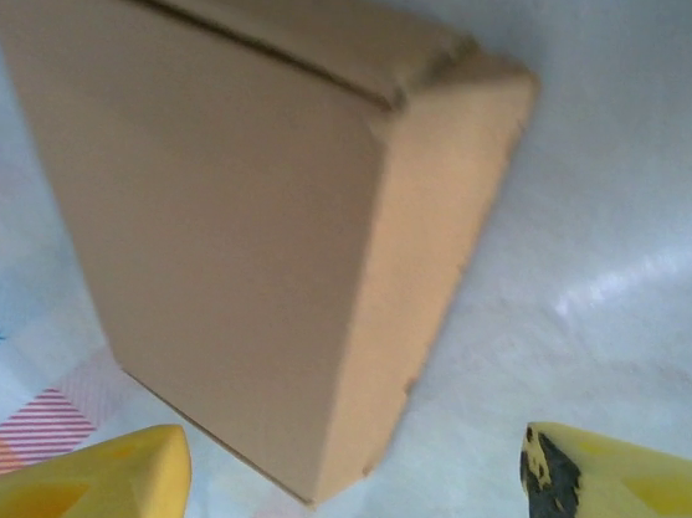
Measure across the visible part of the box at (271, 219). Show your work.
Real span ~ 15.8 cm
Edges: (25, 114), (451, 296)
Span in pixels = sqrt((451 - 25)**2 + (296 - 114)**2) = 463 px
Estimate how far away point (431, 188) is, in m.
0.113
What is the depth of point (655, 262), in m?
0.121
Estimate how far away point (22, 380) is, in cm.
65.8
